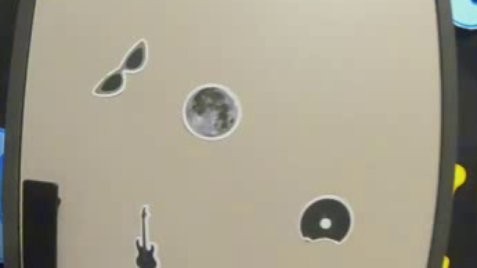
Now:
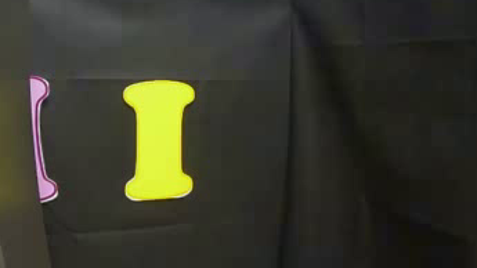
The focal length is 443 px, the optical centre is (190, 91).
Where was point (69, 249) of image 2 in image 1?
out of view
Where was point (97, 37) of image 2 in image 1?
hidden
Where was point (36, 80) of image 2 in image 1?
hidden
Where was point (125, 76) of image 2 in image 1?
hidden
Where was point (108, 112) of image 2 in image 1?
hidden
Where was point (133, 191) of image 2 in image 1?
hidden
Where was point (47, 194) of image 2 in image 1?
hidden
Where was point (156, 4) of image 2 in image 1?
hidden
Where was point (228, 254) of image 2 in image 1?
out of view
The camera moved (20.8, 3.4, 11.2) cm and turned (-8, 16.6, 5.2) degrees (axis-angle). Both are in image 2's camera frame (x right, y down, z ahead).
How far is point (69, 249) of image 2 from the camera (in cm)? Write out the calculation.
In image 1: out of view, so can't triangulate
Depth ≈ 97.0 cm
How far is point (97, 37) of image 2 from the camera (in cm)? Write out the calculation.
In image 1: hidden, so can't triangulate
Depth ≈ 97.0 cm
